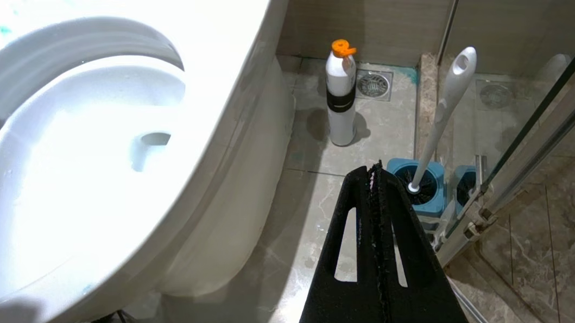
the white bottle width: 55 millimeters.
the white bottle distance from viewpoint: 617 millimeters.
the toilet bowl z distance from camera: 553 millimeters.
